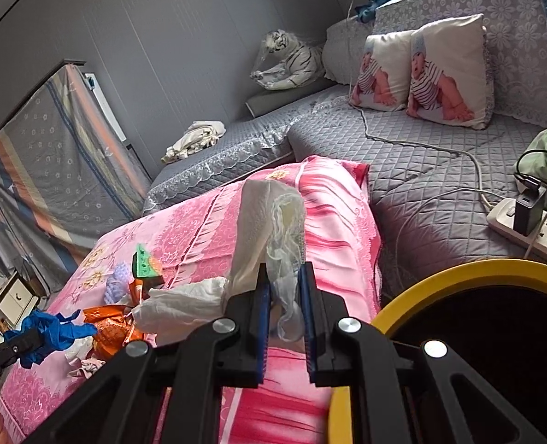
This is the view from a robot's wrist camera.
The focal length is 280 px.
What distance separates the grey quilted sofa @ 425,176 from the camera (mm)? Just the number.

579

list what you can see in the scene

A pink-covered table with crumpled wrappers and white plastic, a round bin, grey quilted seating with printed cushions, a power strip with cables, a hanging striped curtain and dark gripper fingers.

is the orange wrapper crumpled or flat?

It's crumpled.

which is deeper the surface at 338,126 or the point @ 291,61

point @ 291,61

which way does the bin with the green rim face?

The rim is yellow, not green, and its opening faces up toward the camera.

